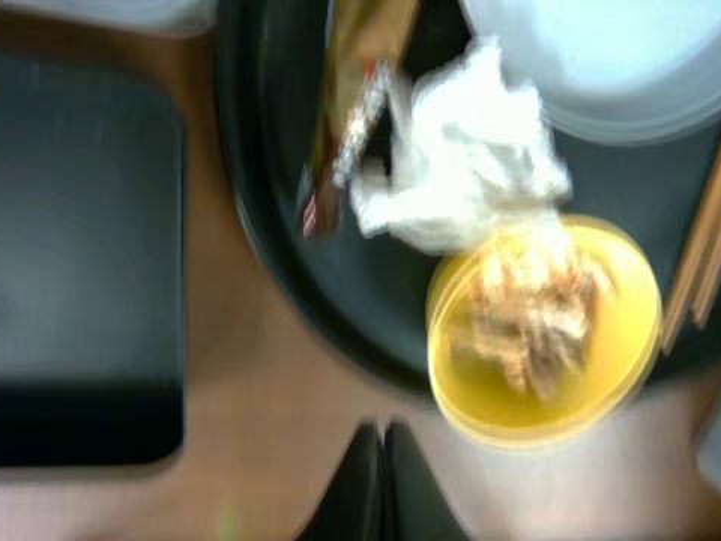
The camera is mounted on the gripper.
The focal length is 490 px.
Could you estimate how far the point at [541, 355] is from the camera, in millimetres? 264 millimetres
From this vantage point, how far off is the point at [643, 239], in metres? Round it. 0.27 metres
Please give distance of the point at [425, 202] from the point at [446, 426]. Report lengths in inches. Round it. 6 inches
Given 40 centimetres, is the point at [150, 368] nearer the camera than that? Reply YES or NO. YES
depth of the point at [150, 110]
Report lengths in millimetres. 218 millimetres
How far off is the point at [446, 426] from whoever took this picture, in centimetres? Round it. 31 centimetres
